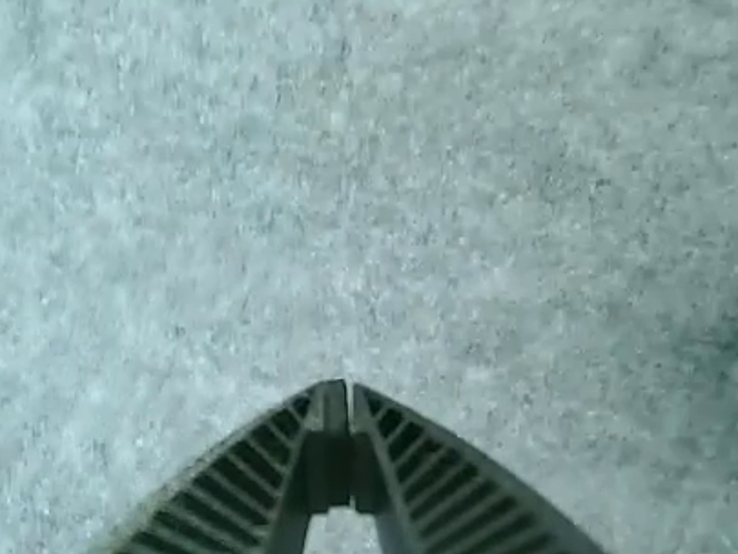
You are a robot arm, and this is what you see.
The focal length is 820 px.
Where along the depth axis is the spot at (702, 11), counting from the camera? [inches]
9.3 in
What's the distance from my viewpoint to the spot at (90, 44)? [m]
0.307 m
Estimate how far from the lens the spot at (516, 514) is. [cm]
9.8 cm
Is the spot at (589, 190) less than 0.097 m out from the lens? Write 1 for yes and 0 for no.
0
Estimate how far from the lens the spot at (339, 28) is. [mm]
274 mm
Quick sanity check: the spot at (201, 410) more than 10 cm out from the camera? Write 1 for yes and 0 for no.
1
